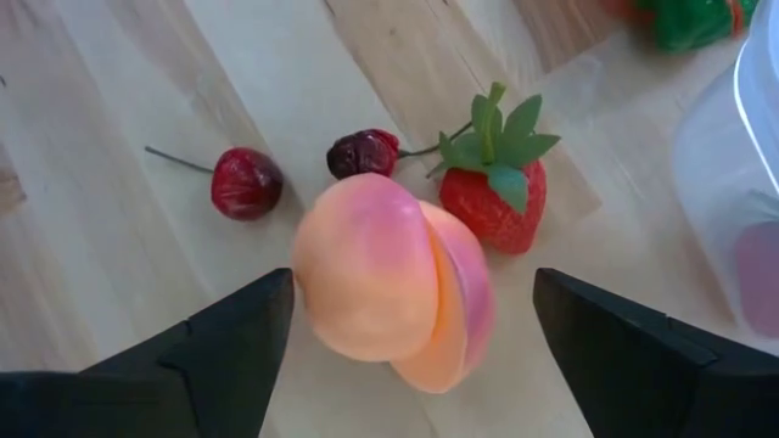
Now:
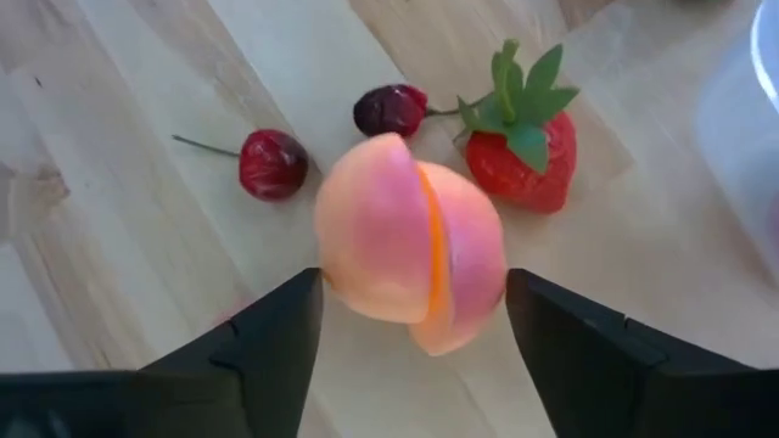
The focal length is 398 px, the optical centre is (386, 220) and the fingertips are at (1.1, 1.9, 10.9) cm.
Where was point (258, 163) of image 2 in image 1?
[232, 182]
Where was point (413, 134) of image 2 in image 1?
[389, 173]
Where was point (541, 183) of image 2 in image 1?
[517, 223]
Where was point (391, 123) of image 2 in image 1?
[365, 166]
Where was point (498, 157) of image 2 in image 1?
[477, 195]
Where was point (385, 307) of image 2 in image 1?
[367, 342]
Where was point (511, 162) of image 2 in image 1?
[490, 201]
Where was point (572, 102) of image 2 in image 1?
[551, 149]
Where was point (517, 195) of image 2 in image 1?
[493, 234]
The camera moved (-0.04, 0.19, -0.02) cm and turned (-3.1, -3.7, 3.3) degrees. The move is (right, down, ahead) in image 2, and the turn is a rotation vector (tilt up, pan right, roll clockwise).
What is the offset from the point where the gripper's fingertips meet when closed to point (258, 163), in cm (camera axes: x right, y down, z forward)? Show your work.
Same point in image 1: (232, 182)
Lens distortion: small
With the camera's turn undone = (232, 182) rotated by (3.1, 3.7, -3.3) degrees = (258, 169)
Shift in y = 169 - 163 = 6 px, too small to triangulate
Depth ≈ 13.0 cm
Right of the camera = (x - centre x) · depth / focal length = (258 - 386) · 13.0 / 398 = -4.2 cm
Down from the camera = (y - centre y) · depth / focal length = (163 - 220) · 13.0 / 398 = -1.9 cm
From the fingertips = (right, down, depth) - fingertips = (-4.2, -1.9, 13.0) - (1.1, 1.9, 10.9) = (-5.3, -3.8, 2.1) cm
Between the fingers? no
